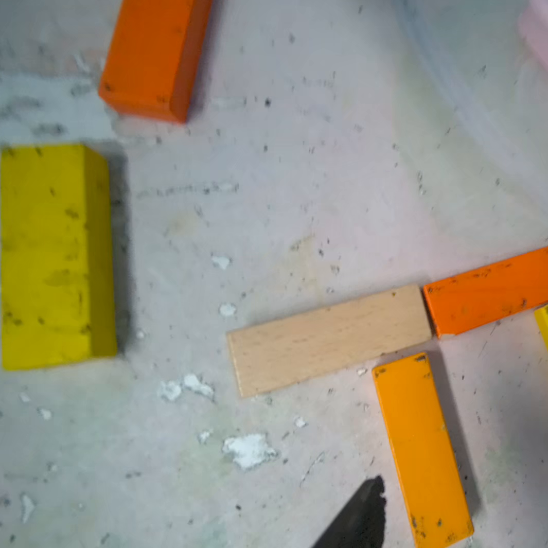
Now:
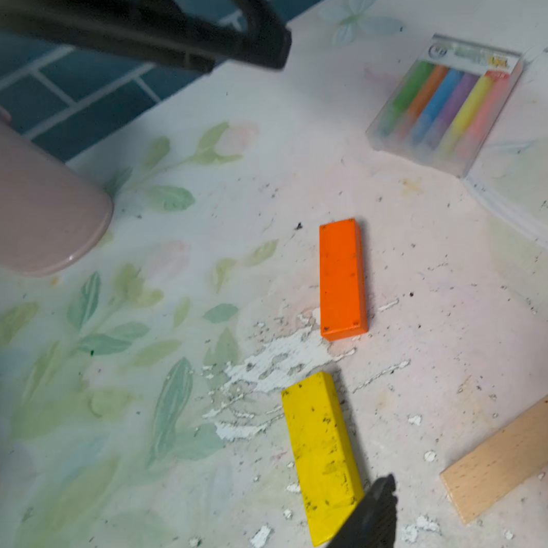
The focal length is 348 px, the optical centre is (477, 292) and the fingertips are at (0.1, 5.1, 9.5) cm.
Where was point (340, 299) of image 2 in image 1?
[145, 56]
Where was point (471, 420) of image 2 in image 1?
[297, 286]
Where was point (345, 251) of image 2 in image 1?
out of view
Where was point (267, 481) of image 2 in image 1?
out of view
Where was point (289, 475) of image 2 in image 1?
out of view
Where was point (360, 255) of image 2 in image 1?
[204, 12]
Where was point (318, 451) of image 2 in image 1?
[45, 250]
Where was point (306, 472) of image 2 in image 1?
[17, 273]
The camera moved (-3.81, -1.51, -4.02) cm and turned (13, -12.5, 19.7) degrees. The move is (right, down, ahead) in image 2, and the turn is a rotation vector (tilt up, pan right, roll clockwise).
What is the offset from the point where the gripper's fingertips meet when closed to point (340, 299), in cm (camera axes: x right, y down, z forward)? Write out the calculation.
Match in image 1: (145, 56)
Lens distortion: small
Without the rotation = (145, 56) rotated by (-13, 12.5, -19.7) degrees = (251, 265)
Shift in x = 251 - 340 = -89 px
Pixels from centre = 251 - 477 = -226 px
Depth = (focal length × move right - pixels from centre × move ahead) / shift = (348 × (-3.81) - (-226) × (-4.02)) / (-89) = (-1325.88 - 908.52) / (-89) = -2234.4 / (-89) = 25.1 cm
Right of the camera = (x - centre x) × depth / focal length = (340 - 477) × 25.1 / 348 = -9.9 cm
Down from the camera = (y - centre y) × depth / focal length = (299 - 292) × 25.1 / 348 = 0.5 cm
From the fingertips = (right, down, depth) - fingertips = (-9.9, 0.5, 25.1) - (0.1, 5.1, 9.5) = (-10.0, -4.6, 15.6) cm
Between the fingers? no
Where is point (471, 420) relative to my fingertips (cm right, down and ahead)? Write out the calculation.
Match in image 1: (297, 286)
Lens distortion: small
Without the rotation = (297, 286) rotated by (-13, 12.5, -19.7) degrees = (400, 409)
Shift in x = 400 - 471 = -71 px
Pixels from centre = 400 - 477 = -77 px
Depth = (focal length × move right - pixels from centre × move ahead) / shift = (348 × (-3.81) - (-77) × (-4.02)) / (-71) = (-1325.88 - 309.54) / (-71) = -1635.42 / (-71) = 23.0 cm
Right of the camera ≈ -0.4 cm
Down from the camera ≈ 7.9 cm
From the fingertips = (right, down, depth) - fingertips = (-0.4, 7.9, 23.0) - (0.1, 5.1, 9.5) = (-0.5, 2.8, 13.5) cm
Between the fingers? no
